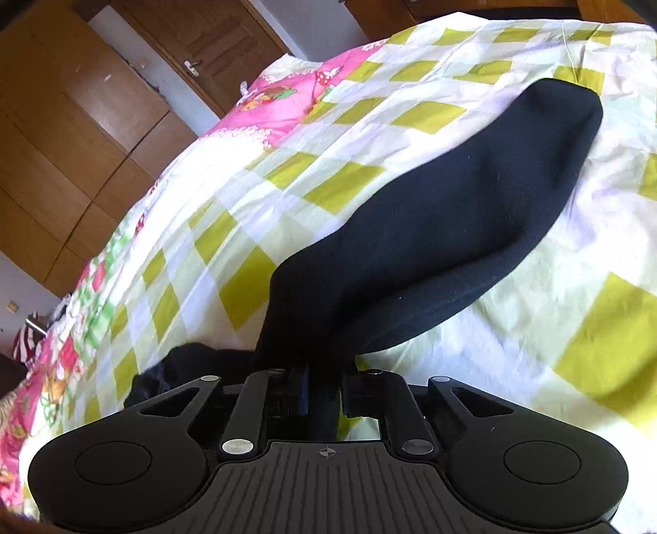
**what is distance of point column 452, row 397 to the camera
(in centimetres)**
7.5

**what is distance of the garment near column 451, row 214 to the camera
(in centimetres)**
14.6

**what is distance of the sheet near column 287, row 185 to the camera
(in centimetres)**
29.1

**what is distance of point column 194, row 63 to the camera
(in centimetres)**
188.0

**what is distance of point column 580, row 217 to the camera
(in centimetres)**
11.2

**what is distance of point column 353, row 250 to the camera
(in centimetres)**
15.2

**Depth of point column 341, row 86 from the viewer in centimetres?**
40.9

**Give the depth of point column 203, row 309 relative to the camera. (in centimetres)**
25.8

